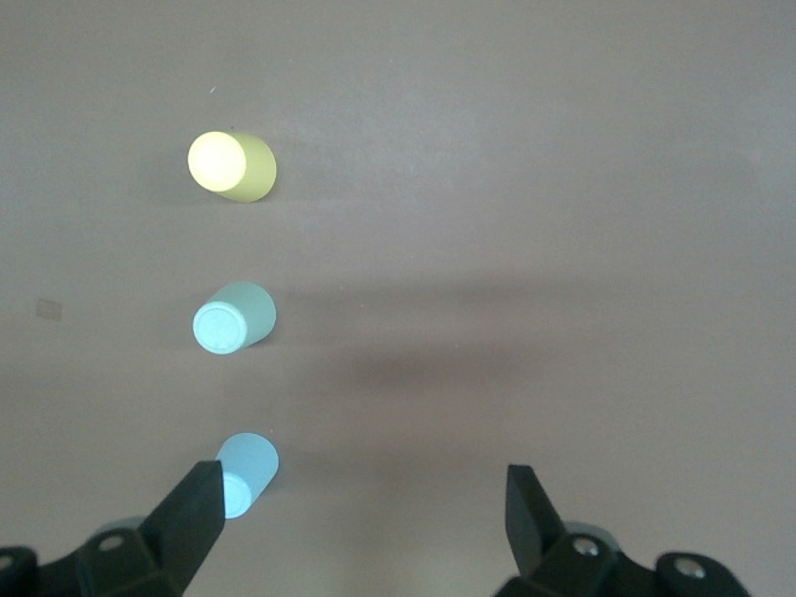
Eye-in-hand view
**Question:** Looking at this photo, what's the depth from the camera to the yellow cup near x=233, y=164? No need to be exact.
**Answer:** About 465 mm

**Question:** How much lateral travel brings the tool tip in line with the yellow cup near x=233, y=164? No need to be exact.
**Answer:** Left: 149 mm

